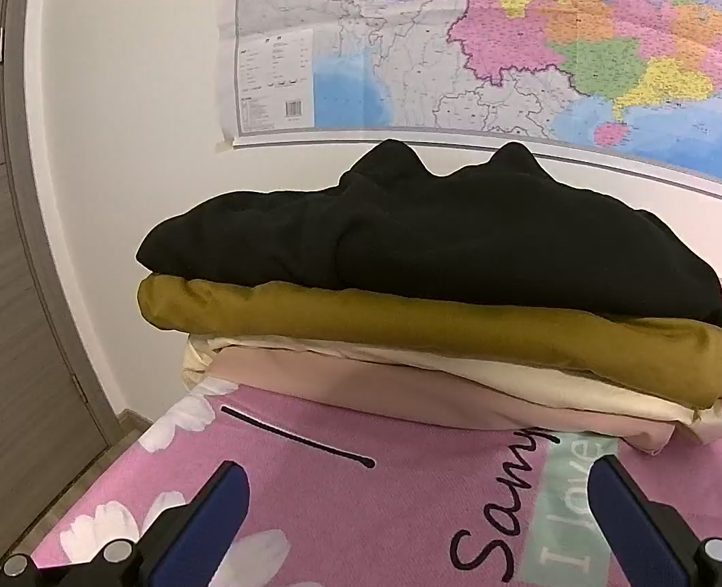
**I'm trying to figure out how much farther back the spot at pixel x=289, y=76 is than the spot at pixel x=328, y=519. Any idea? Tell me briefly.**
Just about 319 mm.

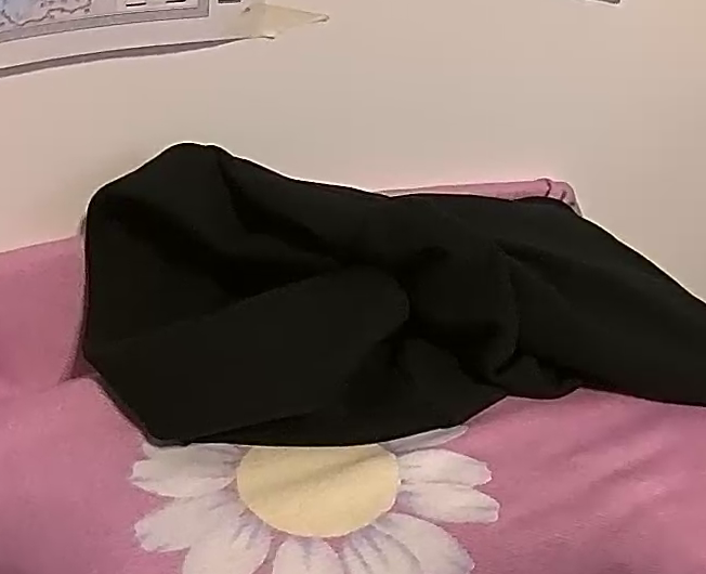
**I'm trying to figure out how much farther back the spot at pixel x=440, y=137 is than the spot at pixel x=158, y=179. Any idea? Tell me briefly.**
Just about 99 mm.

